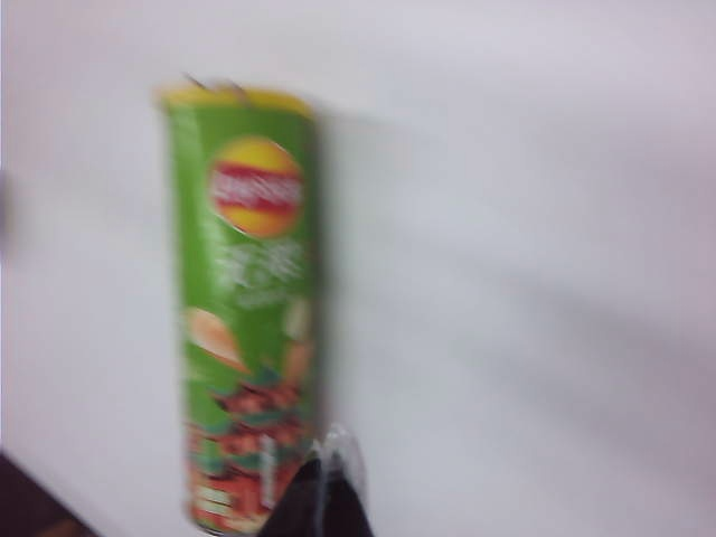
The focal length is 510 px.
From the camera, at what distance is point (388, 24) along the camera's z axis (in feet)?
0.830

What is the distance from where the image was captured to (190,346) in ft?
0.768

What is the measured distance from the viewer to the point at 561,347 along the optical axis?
0.778ft

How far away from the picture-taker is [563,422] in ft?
0.788

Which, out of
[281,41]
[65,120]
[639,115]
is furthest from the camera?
[65,120]

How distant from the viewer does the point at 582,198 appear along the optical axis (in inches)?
8.90

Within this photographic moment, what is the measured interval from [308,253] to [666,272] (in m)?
0.159

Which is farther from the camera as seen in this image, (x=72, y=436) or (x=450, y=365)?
(x=72, y=436)

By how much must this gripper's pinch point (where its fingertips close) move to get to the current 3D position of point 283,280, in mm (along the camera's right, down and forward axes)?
(-29, -31, 141)

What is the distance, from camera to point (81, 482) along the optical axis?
40.5cm

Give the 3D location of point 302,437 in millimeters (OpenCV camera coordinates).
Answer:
(-31, 86, 255)

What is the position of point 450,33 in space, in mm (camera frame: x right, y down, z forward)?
(40, -110, 241)

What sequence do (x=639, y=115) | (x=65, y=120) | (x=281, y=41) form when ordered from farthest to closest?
(x=65, y=120), (x=281, y=41), (x=639, y=115)

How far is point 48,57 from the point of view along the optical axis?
367mm

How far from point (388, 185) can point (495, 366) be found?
10.6cm

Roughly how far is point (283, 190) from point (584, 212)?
0.135 meters

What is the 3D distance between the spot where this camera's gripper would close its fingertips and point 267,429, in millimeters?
153

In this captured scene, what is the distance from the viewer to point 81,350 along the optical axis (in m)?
0.389

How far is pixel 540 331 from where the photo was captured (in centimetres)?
24.1

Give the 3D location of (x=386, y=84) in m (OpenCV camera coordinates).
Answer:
(0.011, -0.092, 0.258)

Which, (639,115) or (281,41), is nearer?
(639,115)

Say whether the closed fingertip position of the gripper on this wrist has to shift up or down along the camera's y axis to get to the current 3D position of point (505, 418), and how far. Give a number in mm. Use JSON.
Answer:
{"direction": "down", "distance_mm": 38}

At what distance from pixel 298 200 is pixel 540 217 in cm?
11.3

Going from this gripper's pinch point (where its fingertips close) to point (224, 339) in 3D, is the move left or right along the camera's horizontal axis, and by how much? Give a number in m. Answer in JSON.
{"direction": "left", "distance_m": 0.054}

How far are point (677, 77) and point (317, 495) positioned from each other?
21.2 cm

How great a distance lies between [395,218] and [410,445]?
12.3 centimetres
